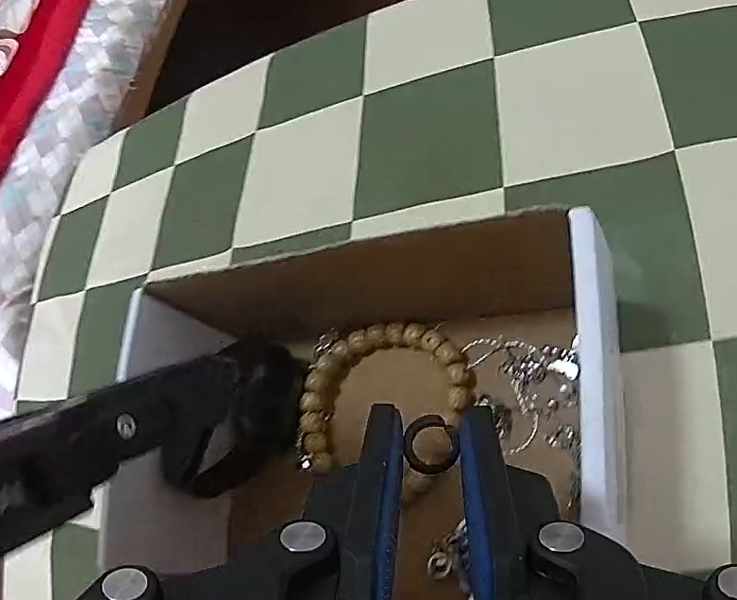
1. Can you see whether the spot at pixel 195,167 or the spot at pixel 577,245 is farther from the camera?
spot at pixel 195,167
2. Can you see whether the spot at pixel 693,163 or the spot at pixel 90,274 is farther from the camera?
spot at pixel 90,274
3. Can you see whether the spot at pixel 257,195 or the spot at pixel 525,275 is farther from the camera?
spot at pixel 257,195
